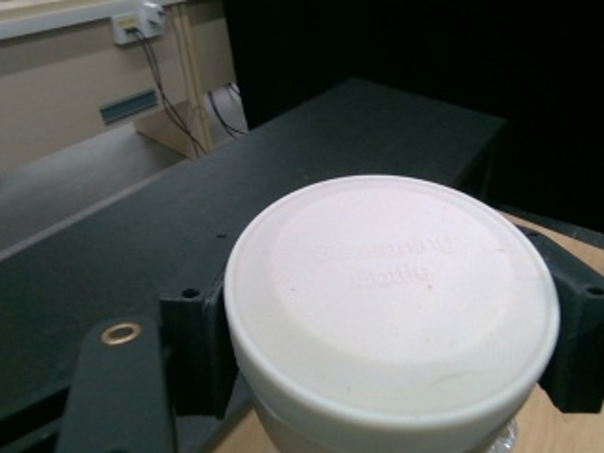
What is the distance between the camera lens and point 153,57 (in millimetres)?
1449

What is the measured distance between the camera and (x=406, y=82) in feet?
3.742

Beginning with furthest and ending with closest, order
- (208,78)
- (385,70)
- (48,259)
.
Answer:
(208,78)
(385,70)
(48,259)

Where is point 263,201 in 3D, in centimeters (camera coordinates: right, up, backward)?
(-3.1, 2.1, -34.4)

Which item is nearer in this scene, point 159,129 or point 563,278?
point 563,278

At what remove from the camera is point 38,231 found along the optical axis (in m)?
1.700

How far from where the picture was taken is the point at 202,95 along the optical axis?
163.1cm

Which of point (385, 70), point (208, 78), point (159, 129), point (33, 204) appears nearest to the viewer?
point (385, 70)

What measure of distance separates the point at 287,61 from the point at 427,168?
1.091 meters

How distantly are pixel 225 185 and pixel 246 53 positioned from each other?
1228 millimetres

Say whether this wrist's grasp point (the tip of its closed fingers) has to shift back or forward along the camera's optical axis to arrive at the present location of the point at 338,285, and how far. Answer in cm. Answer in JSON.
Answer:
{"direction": "back", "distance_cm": 3.9}

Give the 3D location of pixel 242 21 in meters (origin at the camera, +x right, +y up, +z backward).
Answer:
(-0.194, 0.679, -1.375)

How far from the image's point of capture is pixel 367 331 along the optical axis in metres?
0.066

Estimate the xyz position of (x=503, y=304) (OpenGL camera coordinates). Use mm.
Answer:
(34, -13, -67)

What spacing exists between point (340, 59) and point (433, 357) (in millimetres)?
1309

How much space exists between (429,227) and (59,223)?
76.33 inches

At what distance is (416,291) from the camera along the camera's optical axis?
0.232ft

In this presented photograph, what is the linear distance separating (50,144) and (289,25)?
85.1 centimetres

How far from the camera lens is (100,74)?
136.0 centimetres

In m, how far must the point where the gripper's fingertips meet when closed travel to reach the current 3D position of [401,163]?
0.292

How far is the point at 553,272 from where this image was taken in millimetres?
75

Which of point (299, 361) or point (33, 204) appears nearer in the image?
point (299, 361)

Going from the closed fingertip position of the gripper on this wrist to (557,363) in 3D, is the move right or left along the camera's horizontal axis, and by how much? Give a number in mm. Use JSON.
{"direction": "right", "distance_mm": 29}

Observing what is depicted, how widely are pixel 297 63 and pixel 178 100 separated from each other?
0.531 metres

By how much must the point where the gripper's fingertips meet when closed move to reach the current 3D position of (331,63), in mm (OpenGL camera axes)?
(76, 520, -1172)

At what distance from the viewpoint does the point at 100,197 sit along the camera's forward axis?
6.129 feet

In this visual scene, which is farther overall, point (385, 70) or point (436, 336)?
point (385, 70)
